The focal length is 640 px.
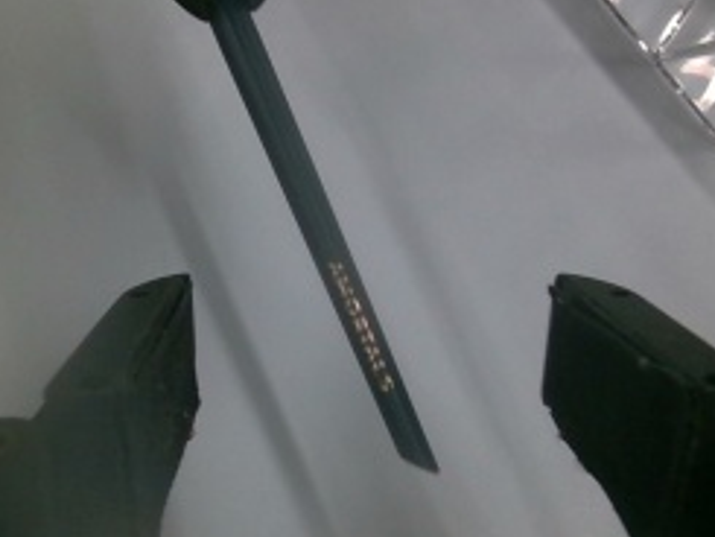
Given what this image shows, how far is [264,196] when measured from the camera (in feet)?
0.627

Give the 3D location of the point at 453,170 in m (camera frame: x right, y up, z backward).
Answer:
(0.030, 0.031, -0.203)

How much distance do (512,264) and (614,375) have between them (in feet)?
0.348

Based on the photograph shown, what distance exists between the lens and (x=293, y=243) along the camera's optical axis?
0.184m

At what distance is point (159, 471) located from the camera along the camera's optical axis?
0.079 meters

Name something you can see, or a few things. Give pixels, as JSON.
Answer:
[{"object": "clear tray", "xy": [704, 30]}]

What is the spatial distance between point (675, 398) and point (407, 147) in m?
0.145

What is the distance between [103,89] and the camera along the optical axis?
8.12 inches

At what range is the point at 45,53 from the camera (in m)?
0.212

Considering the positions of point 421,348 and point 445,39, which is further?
point 445,39

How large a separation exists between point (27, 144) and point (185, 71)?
0.057 metres

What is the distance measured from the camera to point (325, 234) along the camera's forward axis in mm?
119

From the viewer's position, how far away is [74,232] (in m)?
0.179

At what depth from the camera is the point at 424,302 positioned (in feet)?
0.587

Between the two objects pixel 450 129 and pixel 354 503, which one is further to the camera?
pixel 450 129

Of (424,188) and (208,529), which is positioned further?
(424,188)

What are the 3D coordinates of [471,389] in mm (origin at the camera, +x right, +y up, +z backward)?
(30, -32, -168)

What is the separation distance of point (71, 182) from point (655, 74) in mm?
202
